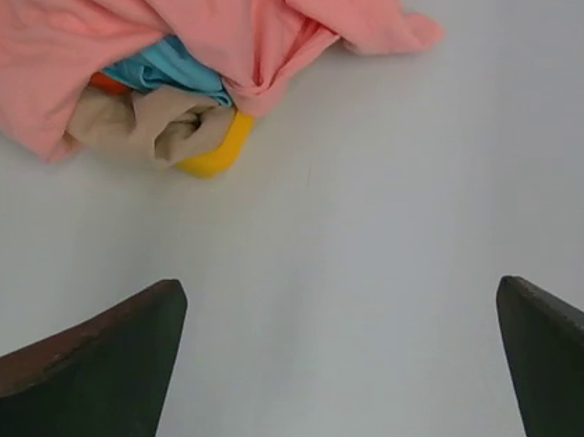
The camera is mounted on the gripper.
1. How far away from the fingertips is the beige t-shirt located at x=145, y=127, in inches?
9.2 in
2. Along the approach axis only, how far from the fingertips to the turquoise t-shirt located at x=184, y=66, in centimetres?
20.4 cm
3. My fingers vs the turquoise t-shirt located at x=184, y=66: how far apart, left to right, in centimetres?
left: 9.4 cm
